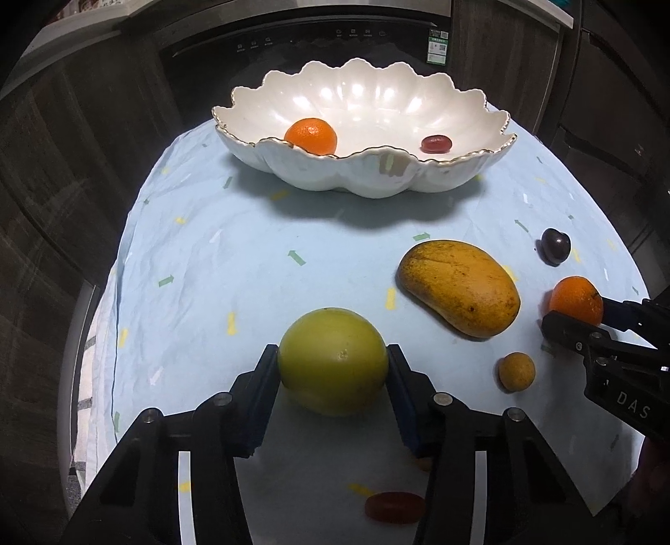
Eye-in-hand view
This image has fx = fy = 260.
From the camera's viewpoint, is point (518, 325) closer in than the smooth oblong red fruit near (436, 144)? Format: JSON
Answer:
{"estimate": true}
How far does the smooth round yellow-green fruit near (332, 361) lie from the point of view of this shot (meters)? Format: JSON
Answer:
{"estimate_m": 0.093}
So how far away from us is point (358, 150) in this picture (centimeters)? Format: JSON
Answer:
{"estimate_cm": 22.6}
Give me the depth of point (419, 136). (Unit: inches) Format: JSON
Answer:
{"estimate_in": 9.5}
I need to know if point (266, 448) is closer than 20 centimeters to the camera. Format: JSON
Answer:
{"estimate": true}
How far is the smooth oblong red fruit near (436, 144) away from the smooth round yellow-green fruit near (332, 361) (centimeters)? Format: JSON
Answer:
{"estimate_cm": 22.7}
